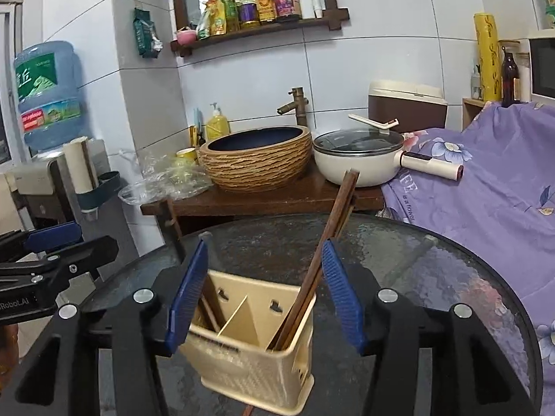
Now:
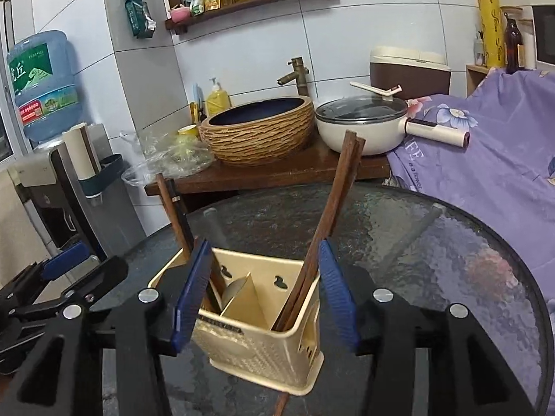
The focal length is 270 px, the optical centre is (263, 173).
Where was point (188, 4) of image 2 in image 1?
[194, 27]
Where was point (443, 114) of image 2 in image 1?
[438, 148]
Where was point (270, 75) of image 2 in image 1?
[270, 103]
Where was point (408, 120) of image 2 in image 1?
[403, 153]
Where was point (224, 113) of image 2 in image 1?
[223, 139]
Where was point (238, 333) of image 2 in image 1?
[234, 352]
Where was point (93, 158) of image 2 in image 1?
[92, 173]
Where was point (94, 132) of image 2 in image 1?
[94, 147]
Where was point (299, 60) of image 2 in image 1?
[300, 90]
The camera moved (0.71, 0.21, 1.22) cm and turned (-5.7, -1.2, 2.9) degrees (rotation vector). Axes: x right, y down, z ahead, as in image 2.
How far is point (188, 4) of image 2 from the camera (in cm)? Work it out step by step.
In image 1: (194, 27)
Lens distortion: too large to triangulate
Depth by eye: about 101.0 cm
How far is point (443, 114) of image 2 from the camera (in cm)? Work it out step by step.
In image 1: (438, 148)
Lens distortion: too large to triangulate
Depth by eye: about 58.8 cm
